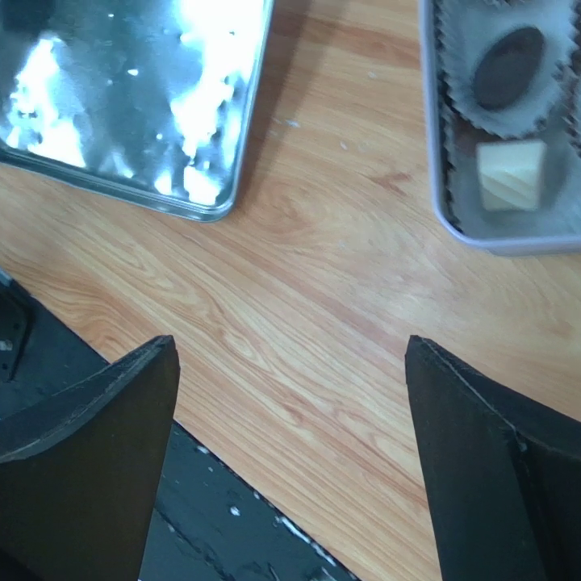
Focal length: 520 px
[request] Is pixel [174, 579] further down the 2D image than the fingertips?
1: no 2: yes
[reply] 2: yes
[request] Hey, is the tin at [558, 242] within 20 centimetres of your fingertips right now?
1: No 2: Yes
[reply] 2: Yes
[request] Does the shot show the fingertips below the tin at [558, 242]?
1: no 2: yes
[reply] 2: yes
